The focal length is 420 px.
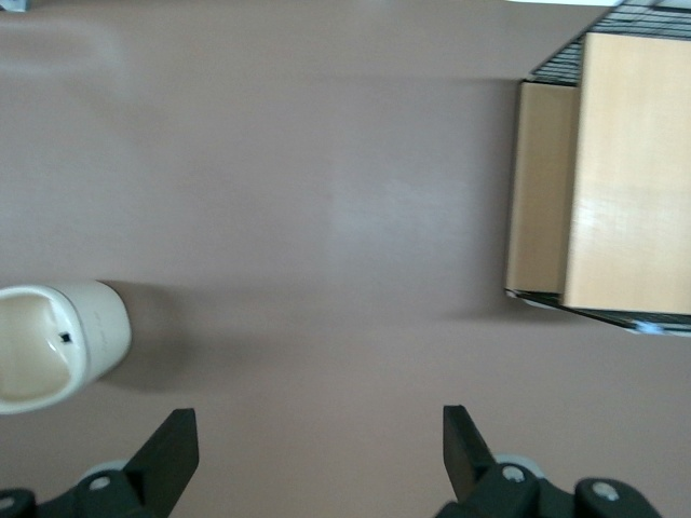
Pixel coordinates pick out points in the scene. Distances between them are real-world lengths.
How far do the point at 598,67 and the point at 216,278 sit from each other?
51.4 centimetres

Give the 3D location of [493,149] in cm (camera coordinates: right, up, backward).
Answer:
(20.1, 15.5, -58.1)

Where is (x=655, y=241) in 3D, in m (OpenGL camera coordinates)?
(0.324, 0.020, -0.437)

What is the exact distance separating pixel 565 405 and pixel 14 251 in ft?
2.631

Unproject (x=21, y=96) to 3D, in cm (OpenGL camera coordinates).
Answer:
(-43.2, 21.4, -54.1)

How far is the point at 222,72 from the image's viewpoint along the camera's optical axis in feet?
1.817

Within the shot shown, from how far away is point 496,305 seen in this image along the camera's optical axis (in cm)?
59.4

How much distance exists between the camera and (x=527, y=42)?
57.5 centimetres

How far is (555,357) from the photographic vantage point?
60.5 cm

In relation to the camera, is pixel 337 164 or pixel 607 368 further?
pixel 607 368

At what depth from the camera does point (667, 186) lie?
0.435m

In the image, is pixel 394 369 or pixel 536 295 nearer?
pixel 536 295

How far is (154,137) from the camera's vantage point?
1.816ft

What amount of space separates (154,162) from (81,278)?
0.187 meters

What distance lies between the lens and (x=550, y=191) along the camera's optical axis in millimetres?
566

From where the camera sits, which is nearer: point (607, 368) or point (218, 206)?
point (218, 206)

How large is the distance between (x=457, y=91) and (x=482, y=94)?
0.035m

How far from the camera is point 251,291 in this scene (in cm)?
57.3

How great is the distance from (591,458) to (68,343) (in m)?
0.716

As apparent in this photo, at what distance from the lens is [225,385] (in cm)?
57.9

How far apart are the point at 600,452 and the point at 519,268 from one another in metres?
0.314
